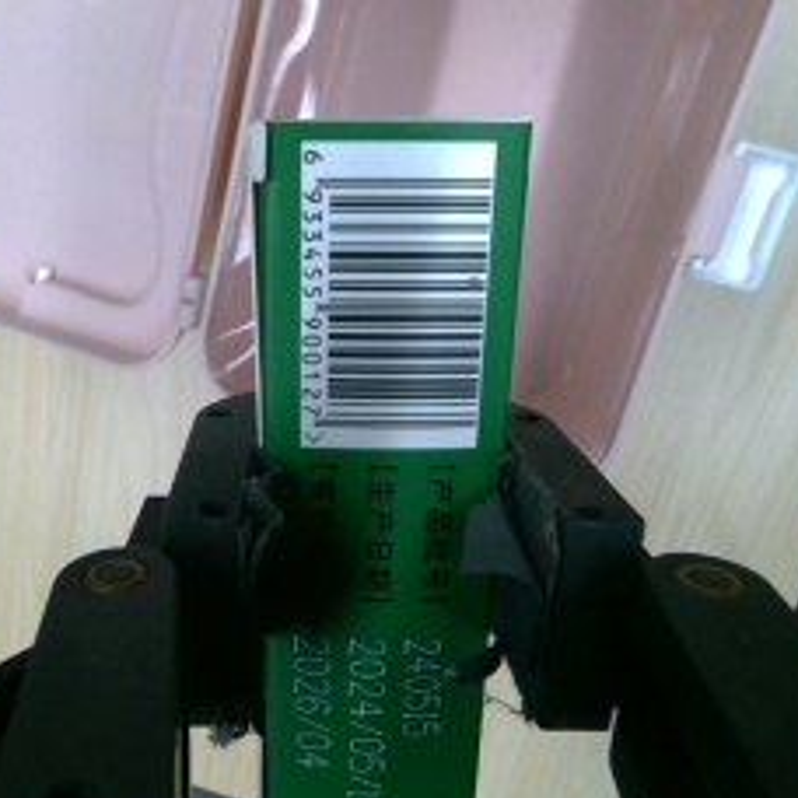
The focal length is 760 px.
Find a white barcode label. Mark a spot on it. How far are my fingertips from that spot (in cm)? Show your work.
Where the fingertips would meet: at (369, 464), depth ~ 11.2 cm
White barcode label: at (397, 197), depth ~ 8.3 cm
Forward = object depth - fingertip depth = 8.3 - 11.2 = -2.9 cm
Right of the fingertips ~ 0.0 cm
Down from the fingertips ~ -3.1 cm
Total distance = sqrt(forward**2 + right**2 + down**2) = sqrt((-2.9)**2 + 0.0**2 + (-3.1)**2) = 4.2 cm
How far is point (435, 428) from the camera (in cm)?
9.1
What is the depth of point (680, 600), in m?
0.069
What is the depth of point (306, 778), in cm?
10.6
